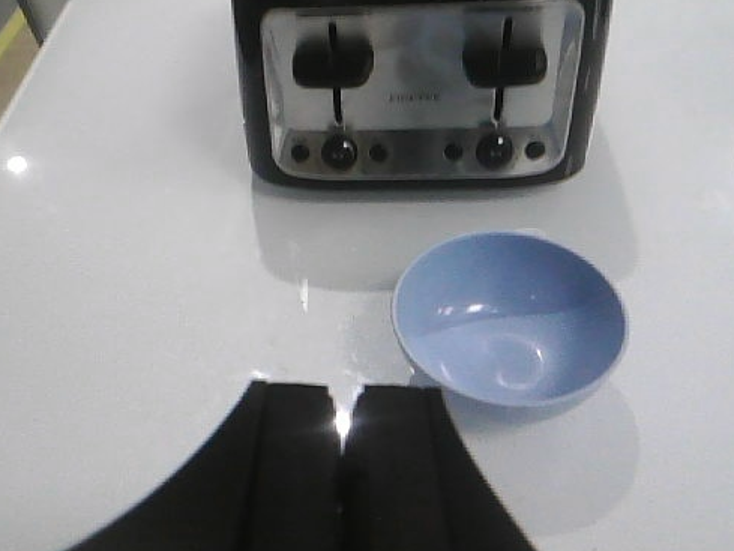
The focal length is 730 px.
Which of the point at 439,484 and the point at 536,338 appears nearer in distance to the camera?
the point at 439,484

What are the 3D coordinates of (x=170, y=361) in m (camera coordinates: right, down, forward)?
(-0.130, 0.056, 0.483)

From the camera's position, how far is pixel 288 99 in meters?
0.525

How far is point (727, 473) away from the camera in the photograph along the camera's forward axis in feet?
1.372

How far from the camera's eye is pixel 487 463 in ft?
1.398

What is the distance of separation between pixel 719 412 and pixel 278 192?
1.154 ft

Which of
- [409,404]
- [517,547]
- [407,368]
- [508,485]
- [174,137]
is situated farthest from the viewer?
[174,137]

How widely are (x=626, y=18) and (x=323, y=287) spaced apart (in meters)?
0.467

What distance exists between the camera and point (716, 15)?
757 mm

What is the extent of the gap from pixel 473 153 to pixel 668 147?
0.182 metres

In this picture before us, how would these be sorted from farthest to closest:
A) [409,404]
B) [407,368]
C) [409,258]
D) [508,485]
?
[409,258] → [407,368] → [508,485] → [409,404]

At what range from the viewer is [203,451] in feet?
0.301

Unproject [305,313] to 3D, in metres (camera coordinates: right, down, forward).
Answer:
(-0.043, 0.026, 0.507)

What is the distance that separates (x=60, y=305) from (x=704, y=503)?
0.428 m

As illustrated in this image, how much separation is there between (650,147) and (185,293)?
394 mm

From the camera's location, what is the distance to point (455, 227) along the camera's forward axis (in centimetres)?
56.1

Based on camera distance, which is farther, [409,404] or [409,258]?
[409,258]

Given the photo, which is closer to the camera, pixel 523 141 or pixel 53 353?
pixel 53 353

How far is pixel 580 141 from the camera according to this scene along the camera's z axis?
1.793 feet

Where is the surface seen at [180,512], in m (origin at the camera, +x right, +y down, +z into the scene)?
(-0.020, 0.025, 0.078)

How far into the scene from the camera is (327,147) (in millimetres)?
551

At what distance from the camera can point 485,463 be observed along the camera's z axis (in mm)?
426

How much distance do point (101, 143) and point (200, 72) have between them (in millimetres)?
134
